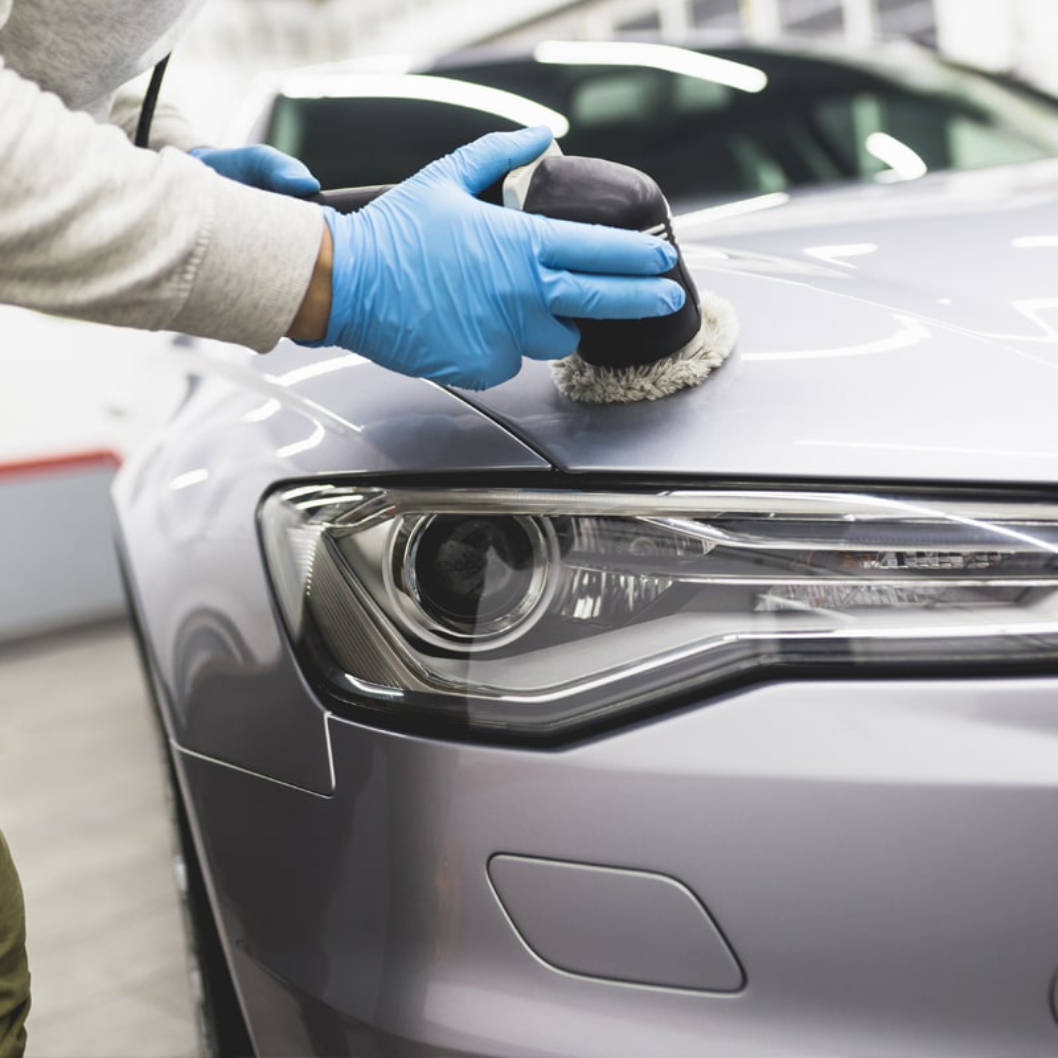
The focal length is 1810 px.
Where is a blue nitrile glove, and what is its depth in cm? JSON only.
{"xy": [480, 273], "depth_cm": 96.0}
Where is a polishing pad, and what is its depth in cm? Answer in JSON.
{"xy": [656, 370], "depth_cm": 93.5}
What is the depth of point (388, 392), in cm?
100.3
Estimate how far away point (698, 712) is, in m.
0.872
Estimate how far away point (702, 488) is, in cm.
89.1
